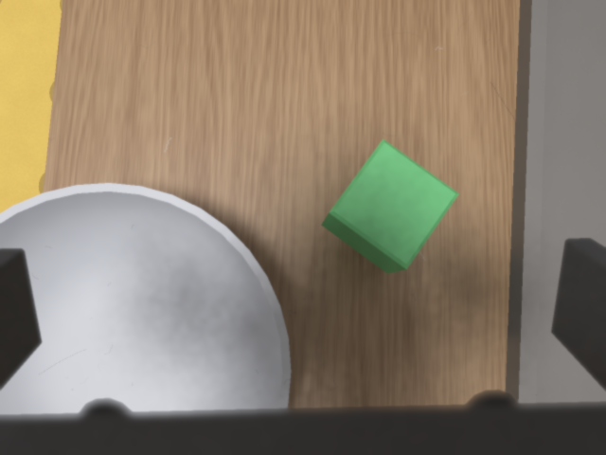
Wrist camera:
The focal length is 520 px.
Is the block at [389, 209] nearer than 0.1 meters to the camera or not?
No.
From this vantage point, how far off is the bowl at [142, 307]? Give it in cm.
Somewhere near 21.8 centimeters.
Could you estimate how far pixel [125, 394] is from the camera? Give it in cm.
I'd say 21.3 centimeters.
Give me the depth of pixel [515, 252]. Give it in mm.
Roughly 228 millimeters from the viewpoint.
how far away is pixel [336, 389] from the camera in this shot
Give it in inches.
It's roughly 8.7 inches from the lens.
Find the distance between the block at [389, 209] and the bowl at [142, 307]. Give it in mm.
Somewhere around 109 millimeters.
